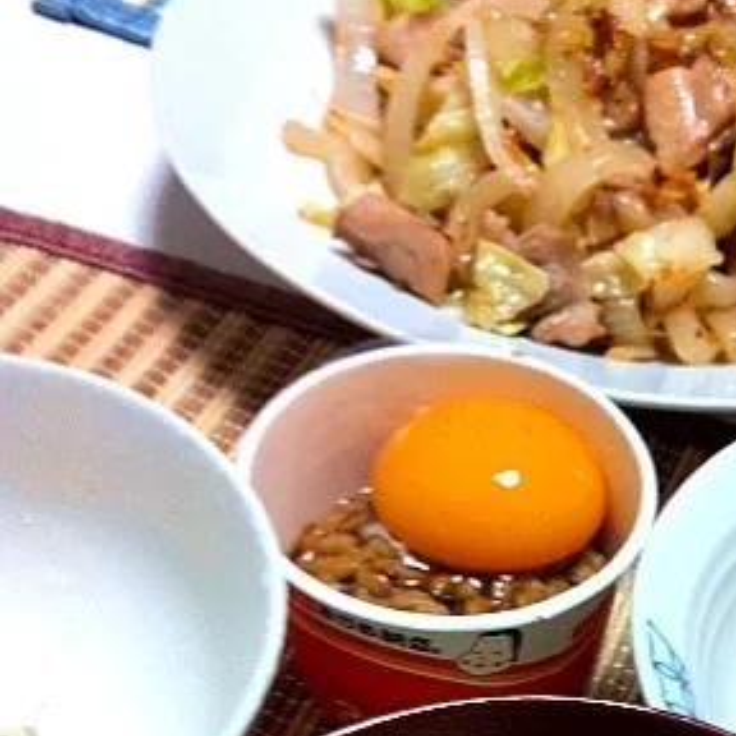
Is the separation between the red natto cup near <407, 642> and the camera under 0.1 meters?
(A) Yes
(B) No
B
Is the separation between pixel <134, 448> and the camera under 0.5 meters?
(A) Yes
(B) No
A
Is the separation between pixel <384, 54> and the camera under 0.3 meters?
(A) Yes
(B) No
B
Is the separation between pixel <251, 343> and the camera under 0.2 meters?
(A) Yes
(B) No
B
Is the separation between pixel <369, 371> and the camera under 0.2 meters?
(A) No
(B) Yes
A
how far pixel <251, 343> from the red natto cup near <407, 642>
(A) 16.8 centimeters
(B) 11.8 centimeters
B
